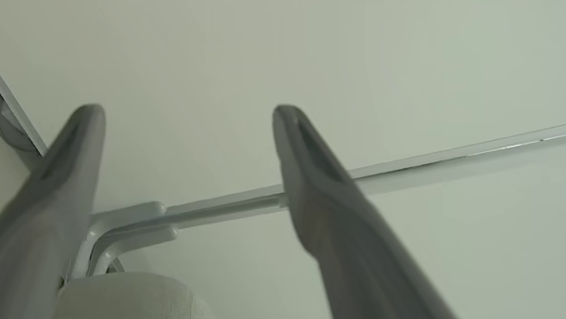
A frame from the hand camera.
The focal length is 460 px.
distance from camera to the surface at x=67, y=47?
Answer:
69.2 cm
Is the surface at x=301, y=267 nearer the camera than the surface at x=95, y=47, or is it the reverse?
Answer:
the surface at x=95, y=47
If I'm looking through this camera, how far away is the surface at x=273, y=229?
Answer:
103.9 cm
